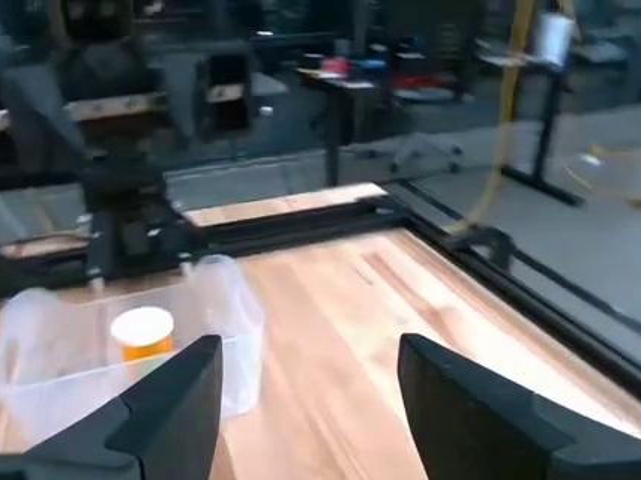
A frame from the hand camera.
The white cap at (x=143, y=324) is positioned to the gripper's left.
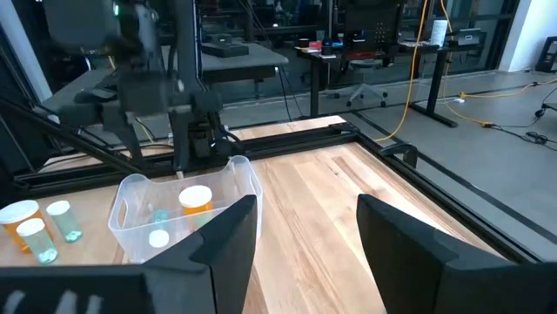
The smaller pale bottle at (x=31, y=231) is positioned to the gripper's left.
